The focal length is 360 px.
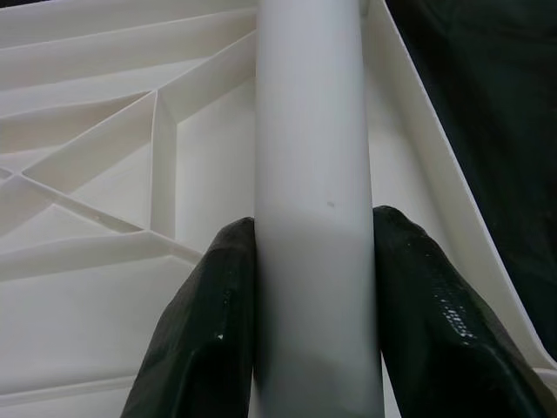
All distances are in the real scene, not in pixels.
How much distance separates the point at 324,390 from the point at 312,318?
14mm

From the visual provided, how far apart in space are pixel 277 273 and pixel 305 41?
0.058 metres

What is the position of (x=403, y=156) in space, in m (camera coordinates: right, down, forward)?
(0.070, -0.030, 0.198)

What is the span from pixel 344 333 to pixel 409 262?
0.76 inches

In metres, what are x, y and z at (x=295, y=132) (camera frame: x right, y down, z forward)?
(0.004, -0.018, 0.083)

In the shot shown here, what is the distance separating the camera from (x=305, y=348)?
7.0 centimetres

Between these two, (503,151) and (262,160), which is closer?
(262,160)

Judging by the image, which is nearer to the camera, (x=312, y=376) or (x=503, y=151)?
(x=312, y=376)

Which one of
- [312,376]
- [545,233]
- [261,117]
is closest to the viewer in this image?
[312,376]

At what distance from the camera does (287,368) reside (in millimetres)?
71

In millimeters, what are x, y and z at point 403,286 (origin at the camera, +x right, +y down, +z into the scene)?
(23, 14, 65)

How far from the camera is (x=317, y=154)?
0.264 feet

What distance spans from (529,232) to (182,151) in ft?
0.656

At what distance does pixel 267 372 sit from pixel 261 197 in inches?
1.52

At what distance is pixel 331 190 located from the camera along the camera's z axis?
0.255ft

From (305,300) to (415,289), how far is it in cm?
2.2

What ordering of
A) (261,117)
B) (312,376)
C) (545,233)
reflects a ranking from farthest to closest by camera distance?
(545,233)
(261,117)
(312,376)

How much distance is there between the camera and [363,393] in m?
0.069

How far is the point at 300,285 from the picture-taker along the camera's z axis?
7.3cm

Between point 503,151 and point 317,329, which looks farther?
point 503,151

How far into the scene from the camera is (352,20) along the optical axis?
9.3 centimetres

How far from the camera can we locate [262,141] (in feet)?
0.288

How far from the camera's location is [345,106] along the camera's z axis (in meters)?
0.086
